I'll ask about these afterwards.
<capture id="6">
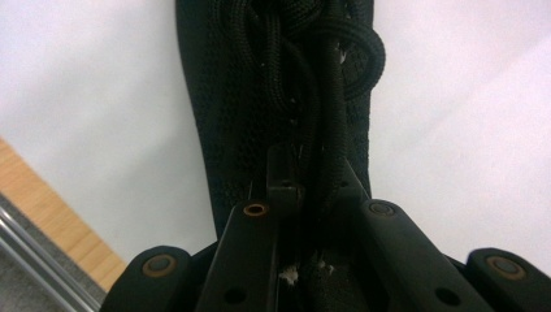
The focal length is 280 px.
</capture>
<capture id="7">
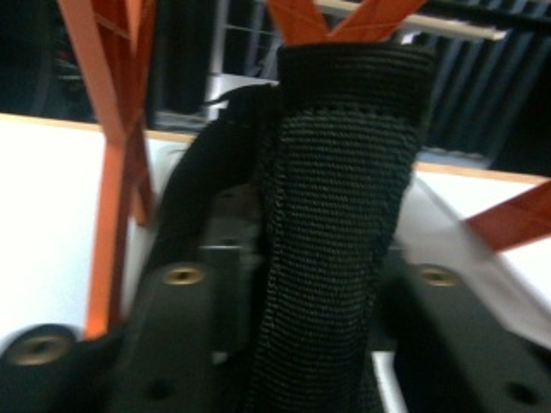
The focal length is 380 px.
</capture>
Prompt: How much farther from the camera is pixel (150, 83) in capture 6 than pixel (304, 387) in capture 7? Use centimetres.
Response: 8.4

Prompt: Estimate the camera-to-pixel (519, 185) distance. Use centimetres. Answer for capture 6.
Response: 17.5

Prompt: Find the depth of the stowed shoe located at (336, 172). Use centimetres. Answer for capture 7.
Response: 7.3

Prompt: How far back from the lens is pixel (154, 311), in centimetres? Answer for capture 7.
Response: 6.4

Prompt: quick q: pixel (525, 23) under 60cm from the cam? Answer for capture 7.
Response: no

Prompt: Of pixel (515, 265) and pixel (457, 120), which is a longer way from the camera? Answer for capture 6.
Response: pixel (457, 120)

